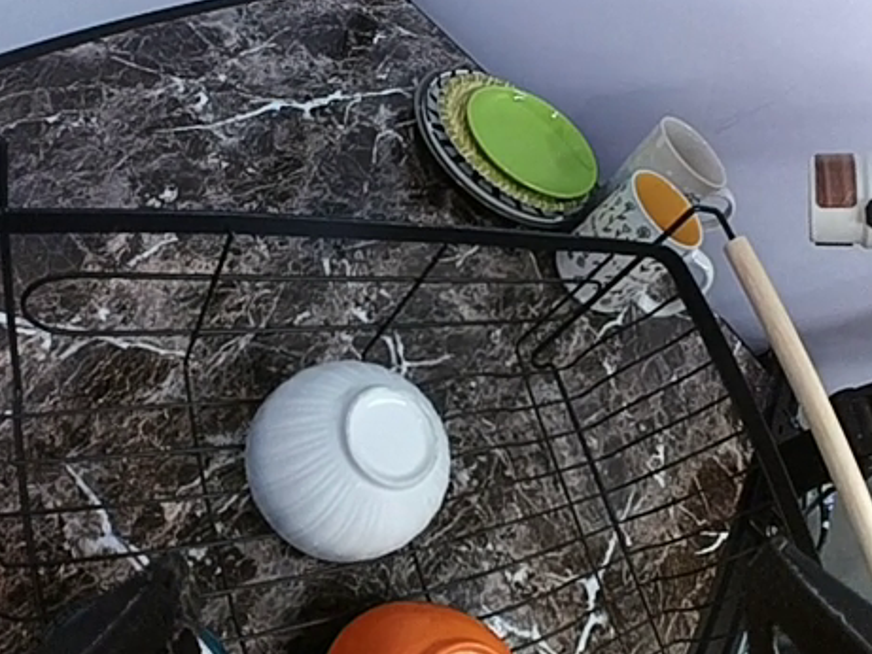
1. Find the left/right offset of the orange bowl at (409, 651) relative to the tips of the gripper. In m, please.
0.027 meters left, approximately.
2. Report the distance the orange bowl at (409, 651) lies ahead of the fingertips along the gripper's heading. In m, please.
The orange bowl at (409, 651) is 0.106 meters ahead.
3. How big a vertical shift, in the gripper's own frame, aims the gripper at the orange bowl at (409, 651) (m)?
Target offset 0.200 meters down.
